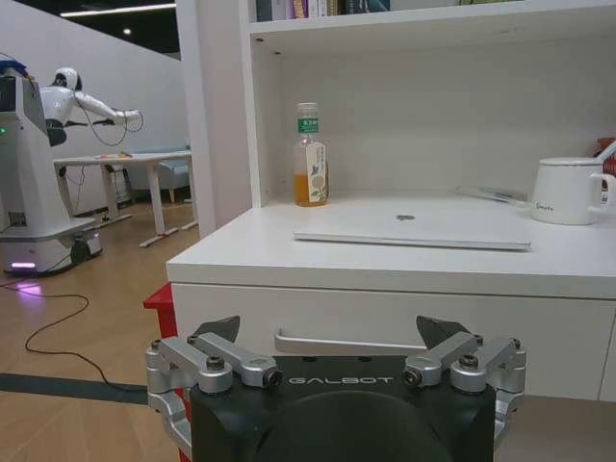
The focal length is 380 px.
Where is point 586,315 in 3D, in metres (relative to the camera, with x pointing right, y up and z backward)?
(0.270, -0.077, -0.366)

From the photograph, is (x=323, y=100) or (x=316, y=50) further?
(x=323, y=100)

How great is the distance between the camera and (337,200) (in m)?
0.77

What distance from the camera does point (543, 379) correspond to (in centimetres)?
39.2

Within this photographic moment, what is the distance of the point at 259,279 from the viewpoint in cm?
41.0

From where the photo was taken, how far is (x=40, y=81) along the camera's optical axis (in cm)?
342.6

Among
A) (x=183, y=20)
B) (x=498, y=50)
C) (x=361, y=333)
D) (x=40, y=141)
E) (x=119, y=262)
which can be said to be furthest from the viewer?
(x=119, y=262)

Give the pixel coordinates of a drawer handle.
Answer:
[347,344]

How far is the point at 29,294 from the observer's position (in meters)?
2.12

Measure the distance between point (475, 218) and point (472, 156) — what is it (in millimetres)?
349

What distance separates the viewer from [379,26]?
621 mm

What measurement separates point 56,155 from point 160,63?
89.06 inches

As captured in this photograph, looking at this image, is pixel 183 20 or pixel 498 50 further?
pixel 183 20

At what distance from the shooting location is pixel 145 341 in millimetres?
1588

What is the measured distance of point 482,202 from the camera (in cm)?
70.3

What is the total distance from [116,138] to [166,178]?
0.69 m

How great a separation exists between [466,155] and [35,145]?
97.36 inches

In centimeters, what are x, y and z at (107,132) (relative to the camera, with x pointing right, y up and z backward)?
(-223.3, 114.1, -415.0)
